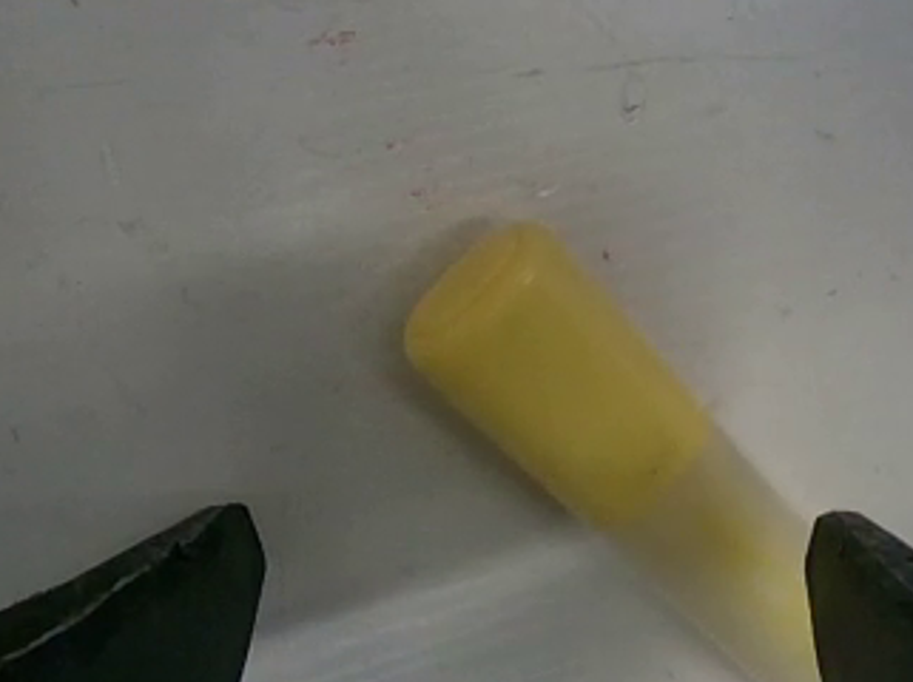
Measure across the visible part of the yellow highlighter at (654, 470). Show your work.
Physical size: about 2.2 cm
Endpoints: (597, 528), (708, 417)
Size in the image = sqrt((708 - 597)^2 + (528 - 417)^2) = 157 px
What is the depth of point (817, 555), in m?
0.14
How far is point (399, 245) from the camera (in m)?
0.15
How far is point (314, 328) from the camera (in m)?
0.15
